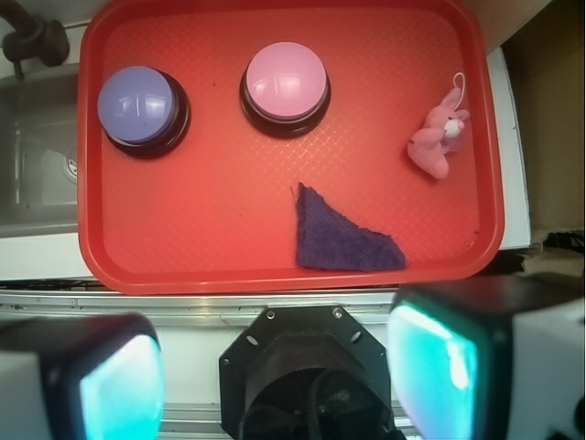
Estimate depth: the toy at (x=439, y=141).
A. 277 mm
B. 777 mm
C. 1302 mm
D. 464 mm
A
I'd like to know the distance between the toy at (x=439, y=141) and point (x=26, y=143).
A. 197 mm
B. 416 mm
C. 881 mm
D. 93 mm
B
In this picture, how far from the camera is point (x=26, y=143)?
A. 552 mm
B. 296 mm
B
Determine whether point (x=14, y=263) is positioned at a distance of less than 480 mm from the camera.
A. Yes
B. No
A
Does the gap between the lens and point (x=69, y=156) exceed 600 mm?
A. Yes
B. No
B
Guess how far point (x=215, y=372) is from the lens.
A. 623 mm
B. 288 mm
B
